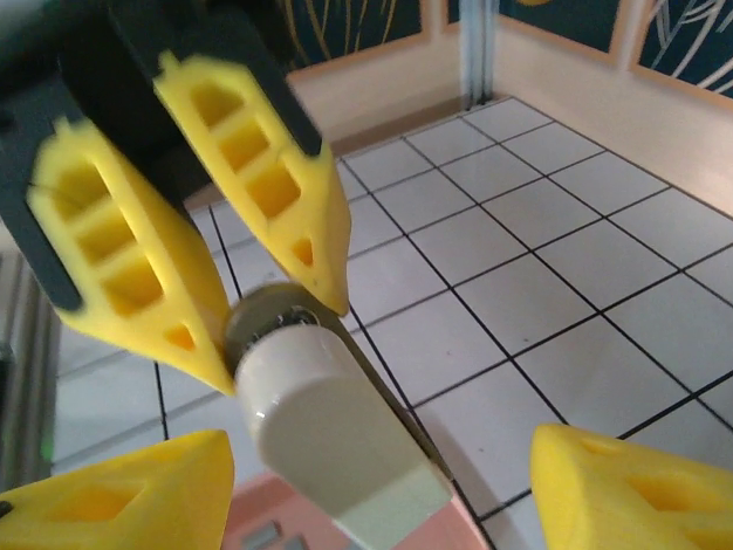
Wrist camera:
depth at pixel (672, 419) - 35 centimeters
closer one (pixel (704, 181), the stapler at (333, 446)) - The stapler at (333, 446)
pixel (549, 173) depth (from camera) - 59 centimeters
